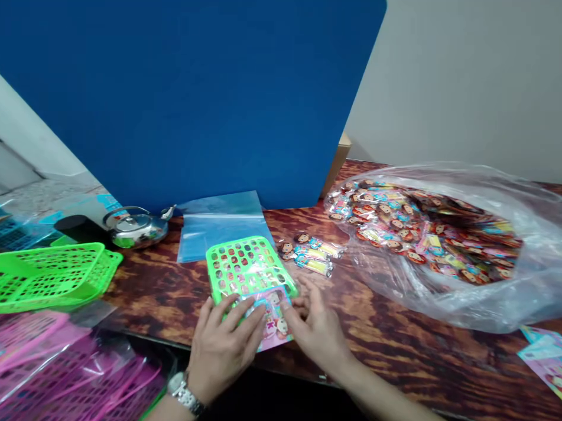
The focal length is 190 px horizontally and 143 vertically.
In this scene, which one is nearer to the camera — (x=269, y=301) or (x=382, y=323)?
(x=269, y=301)

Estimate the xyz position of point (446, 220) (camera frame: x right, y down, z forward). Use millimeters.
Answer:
(543, 44, 609)

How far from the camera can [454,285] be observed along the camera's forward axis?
441 mm

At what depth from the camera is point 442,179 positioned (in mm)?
636

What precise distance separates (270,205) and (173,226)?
323 mm

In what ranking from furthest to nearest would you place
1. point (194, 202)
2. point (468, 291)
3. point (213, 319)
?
1. point (194, 202)
2. point (468, 291)
3. point (213, 319)

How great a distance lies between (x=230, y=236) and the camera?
0.555 m

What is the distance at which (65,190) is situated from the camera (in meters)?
1.578

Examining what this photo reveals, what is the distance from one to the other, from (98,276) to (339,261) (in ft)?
1.817

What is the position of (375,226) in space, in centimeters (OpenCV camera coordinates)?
(31.0, 6.9, 60.7)

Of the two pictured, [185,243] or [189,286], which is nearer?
[189,286]

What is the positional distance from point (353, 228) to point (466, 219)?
333 millimetres

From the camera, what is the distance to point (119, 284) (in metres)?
0.435

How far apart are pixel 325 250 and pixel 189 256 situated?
37.0 cm

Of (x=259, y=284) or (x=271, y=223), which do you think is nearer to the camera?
(x=259, y=284)

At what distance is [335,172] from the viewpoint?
0.614m

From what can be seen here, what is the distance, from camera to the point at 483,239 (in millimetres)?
552

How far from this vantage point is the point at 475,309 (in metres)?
0.360

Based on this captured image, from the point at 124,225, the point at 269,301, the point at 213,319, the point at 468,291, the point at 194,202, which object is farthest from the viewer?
the point at 194,202

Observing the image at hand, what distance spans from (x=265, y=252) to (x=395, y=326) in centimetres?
33.9

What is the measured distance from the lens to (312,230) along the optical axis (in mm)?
602

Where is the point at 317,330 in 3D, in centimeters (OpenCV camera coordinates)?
(4.9, 21.2, 25.0)

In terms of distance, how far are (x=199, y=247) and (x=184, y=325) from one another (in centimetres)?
22.2
